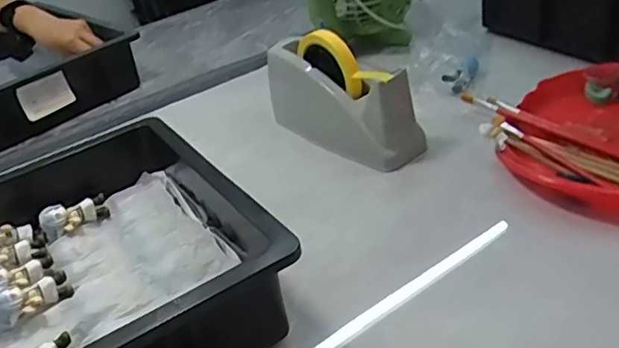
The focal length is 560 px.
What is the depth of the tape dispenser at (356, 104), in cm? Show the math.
Opposite edges: (267, 56), (426, 141)
True span ≈ 21.6 cm
Span in the image = sqrt((426 - 267)^2 + (141 - 56)^2) = 180 px
Distance from the camera = focal length * true span / span in the image = 560 * 21.6 / 180 = 67.2 cm
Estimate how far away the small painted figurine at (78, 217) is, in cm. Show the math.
Opposite edges: (40, 228), (104, 201)
True span ≈ 6.9 cm
Span in the image = sqrt((104 - 40)^2 + (228 - 201)^2) = 69 px
Distance from the camera = focal length * true span / span in the image = 560 * 6.9 / 69 = 56.0 cm
